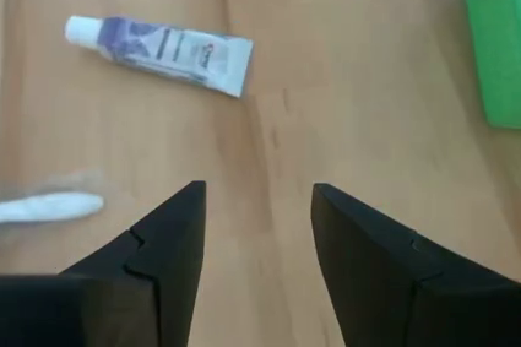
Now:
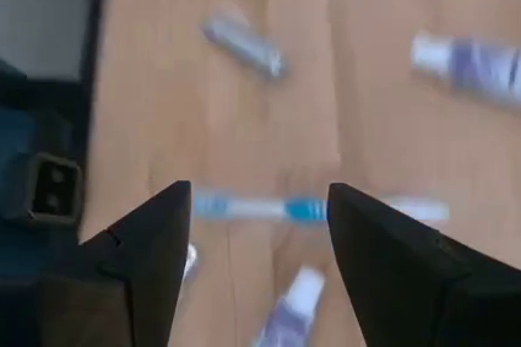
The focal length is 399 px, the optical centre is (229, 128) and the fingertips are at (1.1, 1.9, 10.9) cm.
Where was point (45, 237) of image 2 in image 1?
out of view
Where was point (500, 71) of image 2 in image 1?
[151, 45]
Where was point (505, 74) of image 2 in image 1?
[155, 47]
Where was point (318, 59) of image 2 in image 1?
out of view
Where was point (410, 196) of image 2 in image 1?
[64, 189]
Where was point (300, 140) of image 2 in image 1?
out of view
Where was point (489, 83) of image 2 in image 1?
[140, 58]
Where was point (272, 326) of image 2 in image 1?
out of view
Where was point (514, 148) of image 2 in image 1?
[170, 124]
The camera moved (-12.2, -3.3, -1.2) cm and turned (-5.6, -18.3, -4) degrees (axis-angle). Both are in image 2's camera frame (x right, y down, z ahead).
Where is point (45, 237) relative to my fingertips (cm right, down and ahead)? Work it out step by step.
Same point in image 1: out of view, so can't triangulate
Depth ≈ 29.4 cm
Right of the camera = (x - centre x) · depth / focal length = (45 - 229) · 29.4 / 399 = -13.6 cm
Down from the camera = (y - centre y) · depth / focal length = (237 - 128) · 29.4 / 399 = 8.0 cm
From the fingertips = (right, down, depth) - fingertips = (-13.6, 8.0, 29.4) - (1.1, 1.9, 10.9) = (-14.7, 6.1, 18.5) cm
Is that point where the fingertips would close? no
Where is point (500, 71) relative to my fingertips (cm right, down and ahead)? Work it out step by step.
Same point in image 1: (151, 45)
Lens distortion: small
With the camera's turn undone = (151, 45) rotated by (5.6, 18.3, 4) degrees = (287, 3)
Parallax in x = 287 - 500 = -213 px
Pixels from centre = 287 - 229 = 58 px
Depth = (focal length · move right - pixels from centre · move ahead) / parallax = (399 · (-12.2) - 58 · (-1.2)) / (-213) = (-4867.8 - (-69.6)) / (-213) = -4798.2 / (-213) = 22.5 cm
Right of the camera ≈ 15.5 cm
Down from the camera ≈ -3.2 cm
From the fingertips = (right, down, depth) - fingertips = (15.5, -3.2, 22.5) - (1.1, 1.9, 10.9) = (14.4, -5.1, 11.6) cm
Is that point where the fingertips would close? no
